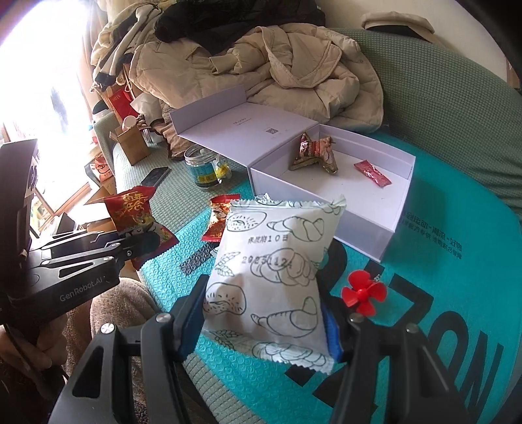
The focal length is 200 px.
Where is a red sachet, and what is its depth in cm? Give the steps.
Pixel: (220, 204)
Edges: (205, 241), (227, 194)
Apparent size = √((227 − 205)² + (241 − 194)²) = 52 px
Actual size ≈ 7.7 cm
Distance = focal length × actual size ÷ apparent size = 200 × 7.7 ÷ 52 = 29.6 cm
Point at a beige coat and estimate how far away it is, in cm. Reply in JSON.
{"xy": [310, 71], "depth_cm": 41.9}
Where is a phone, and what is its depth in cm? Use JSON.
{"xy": [156, 175], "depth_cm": 46.9}
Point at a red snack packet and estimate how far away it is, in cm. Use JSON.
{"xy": [365, 167], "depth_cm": 34.3}
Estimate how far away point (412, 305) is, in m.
0.175
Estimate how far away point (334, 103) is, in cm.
39.8
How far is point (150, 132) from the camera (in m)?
0.616
